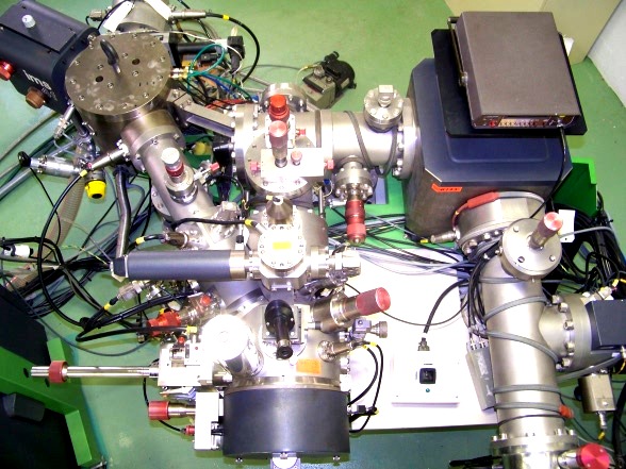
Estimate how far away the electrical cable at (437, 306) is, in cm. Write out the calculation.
Opposite edges: (464, 278), (422, 332)
Actual size: about 20.1 cm
Size in pixels = sqrt((464 - 422)^2 + (332 - 278)^2) = 68 px
Focal length: about 600 px
Depth = focal length * actual size / size in pixels = 600 * 20.1 / 68 = 177.4 cm
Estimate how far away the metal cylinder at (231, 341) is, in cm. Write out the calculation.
Opposite edges: (213, 317), (252, 376)
Actual size: about 16.6 cm
Size in pixels = sqrt((252 - 213)^2 + (376 - 317)^2) = 71 px
Depth = focal length * actual size / size in pixels = 600 * 16.6 / 71 = 140.3 cm
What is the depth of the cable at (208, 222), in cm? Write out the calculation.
Opposite edges: (170, 223), (245, 220)
Actual size: about 20.3 cm
Size in pixels = sqrt((245 - 170)^2 + (223 - 220)^2) = 75 px
Depth = focal length * actual size / size in pixels = 600 * 20.3 / 75 = 162.4 cm
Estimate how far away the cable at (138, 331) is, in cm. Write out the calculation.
Opposite edges: (76, 337), (184, 330)
Actual size: about 28.4 cm
Size in pixels = sqrt((184 - 76)^2 + (337 - 330)^2) = 108 px
Depth = focal length * actual size / size in pixels = 600 * 28.4 / 108 = 157.8 cm
